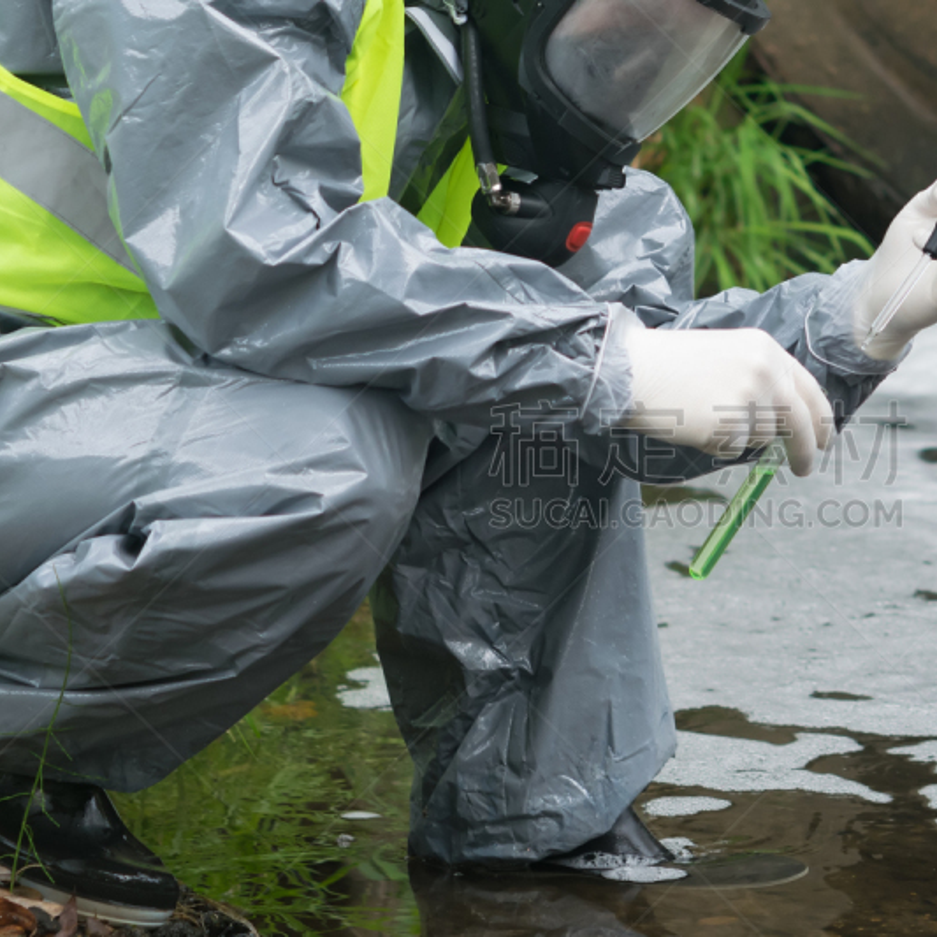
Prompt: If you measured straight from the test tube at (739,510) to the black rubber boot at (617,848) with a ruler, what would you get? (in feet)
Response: 0.9 feet

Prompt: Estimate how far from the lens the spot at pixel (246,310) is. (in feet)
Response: 4.5 feet

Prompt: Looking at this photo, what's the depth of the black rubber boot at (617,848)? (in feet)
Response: 5.1 feet

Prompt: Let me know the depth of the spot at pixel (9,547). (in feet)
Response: 4.5 feet

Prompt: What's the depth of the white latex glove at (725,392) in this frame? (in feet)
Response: 4.7 feet

